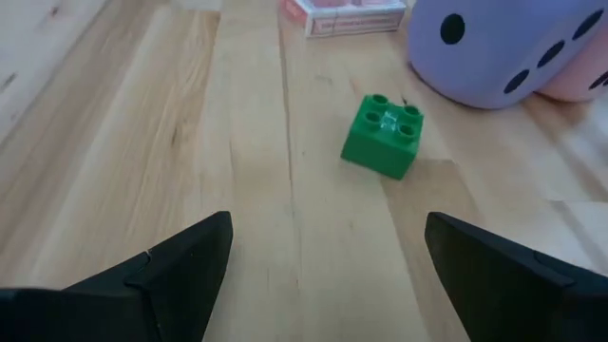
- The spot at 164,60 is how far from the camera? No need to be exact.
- Roughly 19 cm.
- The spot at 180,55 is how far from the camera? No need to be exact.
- Roughly 19 cm.
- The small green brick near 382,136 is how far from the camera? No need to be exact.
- Roughly 14 cm.
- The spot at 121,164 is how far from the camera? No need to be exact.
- Roughly 13 cm.
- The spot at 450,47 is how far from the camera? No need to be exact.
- Roughly 18 cm.
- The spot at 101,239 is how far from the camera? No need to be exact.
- Roughly 11 cm.
